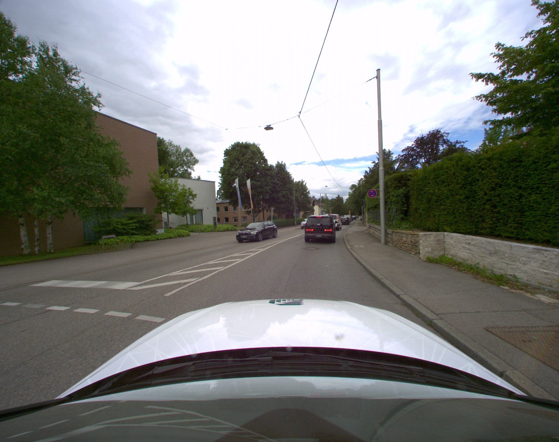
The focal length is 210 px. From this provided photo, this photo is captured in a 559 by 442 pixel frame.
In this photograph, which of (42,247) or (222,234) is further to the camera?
(222,234)

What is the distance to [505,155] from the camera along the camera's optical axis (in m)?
4.94

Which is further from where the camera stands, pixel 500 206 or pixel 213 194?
pixel 213 194

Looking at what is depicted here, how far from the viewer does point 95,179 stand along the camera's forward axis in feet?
33.8

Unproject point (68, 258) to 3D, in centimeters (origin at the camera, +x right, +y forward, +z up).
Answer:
(-984, 957, -177)

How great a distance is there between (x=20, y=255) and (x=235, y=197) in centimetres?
2320

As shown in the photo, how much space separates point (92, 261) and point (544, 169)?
1426 cm

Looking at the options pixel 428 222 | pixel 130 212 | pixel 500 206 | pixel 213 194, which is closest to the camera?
pixel 500 206

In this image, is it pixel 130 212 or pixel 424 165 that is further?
pixel 130 212

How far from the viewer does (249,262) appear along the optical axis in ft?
24.8

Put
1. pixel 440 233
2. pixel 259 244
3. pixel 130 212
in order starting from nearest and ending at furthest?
pixel 440 233, pixel 259 244, pixel 130 212

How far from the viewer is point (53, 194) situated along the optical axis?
9064 mm

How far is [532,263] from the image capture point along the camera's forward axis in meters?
4.05

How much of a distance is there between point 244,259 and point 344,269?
372 centimetres

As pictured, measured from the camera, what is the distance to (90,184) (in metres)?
10.3

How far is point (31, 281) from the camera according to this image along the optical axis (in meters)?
5.95

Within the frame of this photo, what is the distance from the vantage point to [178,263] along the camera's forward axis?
7.67 meters

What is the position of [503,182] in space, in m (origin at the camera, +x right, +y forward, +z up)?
(5.25, 5.00, 0.88)

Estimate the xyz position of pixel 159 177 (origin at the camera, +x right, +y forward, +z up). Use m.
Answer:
(-10.76, 18.11, 3.63)

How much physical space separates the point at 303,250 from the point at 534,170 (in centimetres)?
763

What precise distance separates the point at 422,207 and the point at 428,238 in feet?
6.02

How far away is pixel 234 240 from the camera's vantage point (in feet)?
53.3

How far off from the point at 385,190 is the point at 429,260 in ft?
16.9
